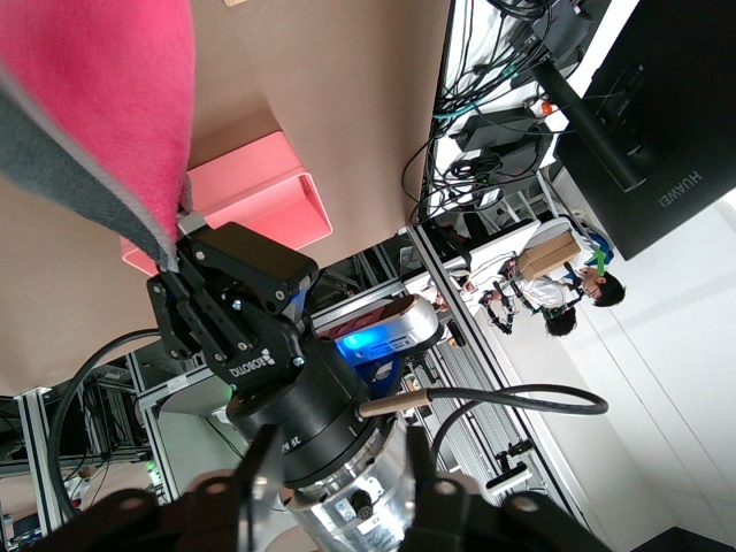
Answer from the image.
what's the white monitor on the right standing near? the monitor is actually black, and it's next to a messy bunch of cables.
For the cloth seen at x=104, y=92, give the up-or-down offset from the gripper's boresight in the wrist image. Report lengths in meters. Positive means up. 0.146
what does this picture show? it shows a robot arm gripping a pink and grey cloth near a pink plastic bin in a cluttered lab-like room.
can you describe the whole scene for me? a black robot gripper is holding a pink and grey piece of fabric over a tan tabletop, with a pink plastic container behind it. the view is tilted, and off to the right there's a tangle of cables, the back of a black monitor and a couple of people in the background. metal framing and other equipment fill the lower part of the picture.
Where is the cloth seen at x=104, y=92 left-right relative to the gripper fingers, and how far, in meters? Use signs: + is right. -0.115
